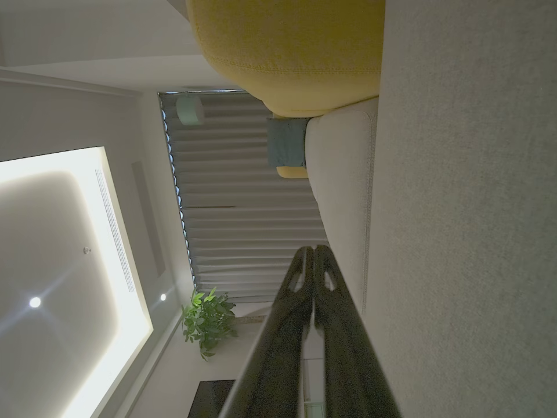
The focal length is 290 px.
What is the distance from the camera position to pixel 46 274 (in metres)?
2.491

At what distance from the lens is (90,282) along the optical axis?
2.990m

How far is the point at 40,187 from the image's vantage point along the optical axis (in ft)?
8.293

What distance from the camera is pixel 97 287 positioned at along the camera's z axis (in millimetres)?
3096

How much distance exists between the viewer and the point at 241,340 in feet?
11.911

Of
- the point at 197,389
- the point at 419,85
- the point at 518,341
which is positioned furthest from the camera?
the point at 197,389

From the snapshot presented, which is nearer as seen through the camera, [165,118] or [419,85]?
[419,85]

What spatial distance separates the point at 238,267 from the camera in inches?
170.99

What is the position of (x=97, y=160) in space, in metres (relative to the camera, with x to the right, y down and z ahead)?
(-1.787, -0.474, 3.070)

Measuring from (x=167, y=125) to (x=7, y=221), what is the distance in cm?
210.8

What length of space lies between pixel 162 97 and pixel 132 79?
1.144 meters

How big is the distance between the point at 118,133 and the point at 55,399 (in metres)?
2.624

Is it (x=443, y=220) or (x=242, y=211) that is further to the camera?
(x=242, y=211)

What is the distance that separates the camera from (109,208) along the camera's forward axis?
323.6cm

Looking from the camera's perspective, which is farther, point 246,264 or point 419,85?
point 246,264

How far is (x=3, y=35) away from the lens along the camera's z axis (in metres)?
1.824

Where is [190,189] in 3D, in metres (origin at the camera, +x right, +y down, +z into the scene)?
(-1.194, -0.256, 4.093)

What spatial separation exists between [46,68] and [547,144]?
103.53 inches

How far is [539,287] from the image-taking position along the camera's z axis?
117 mm

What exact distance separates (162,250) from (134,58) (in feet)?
9.520

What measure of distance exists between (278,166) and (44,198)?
79.65 inches

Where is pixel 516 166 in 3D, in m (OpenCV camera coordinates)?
(0.120, -0.022, 0.131)

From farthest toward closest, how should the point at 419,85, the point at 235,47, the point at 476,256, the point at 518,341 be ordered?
the point at 235,47
the point at 419,85
the point at 476,256
the point at 518,341
